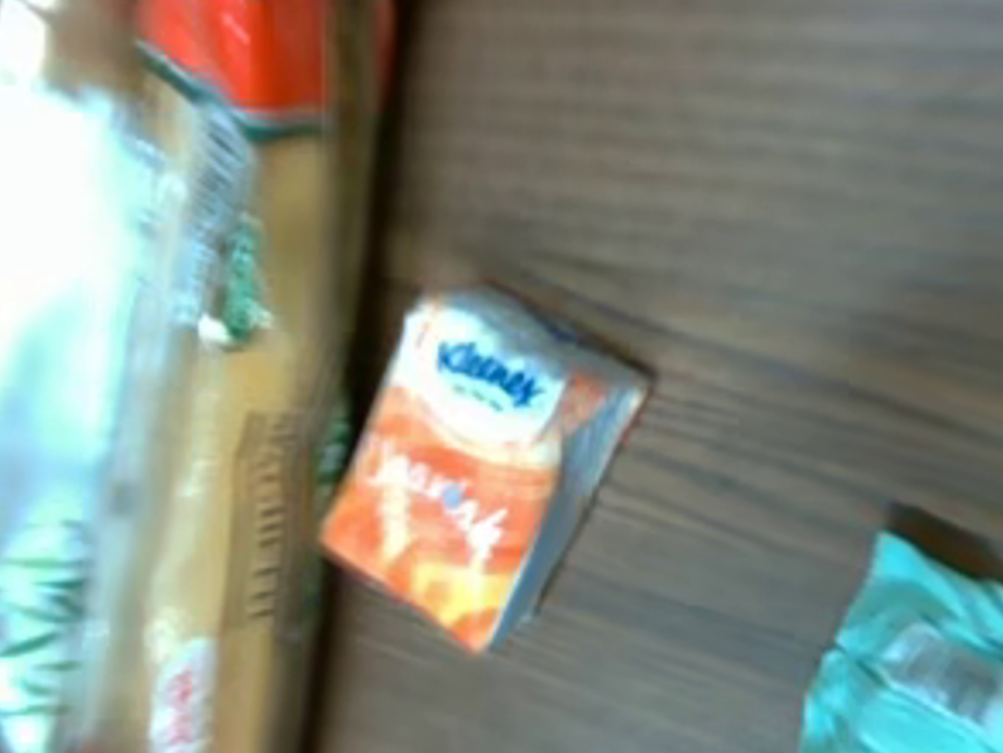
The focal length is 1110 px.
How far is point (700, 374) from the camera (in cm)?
26.0
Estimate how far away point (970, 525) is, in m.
0.25
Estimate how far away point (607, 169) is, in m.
0.26
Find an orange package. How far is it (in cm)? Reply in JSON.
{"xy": [504, 409], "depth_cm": 24.3}
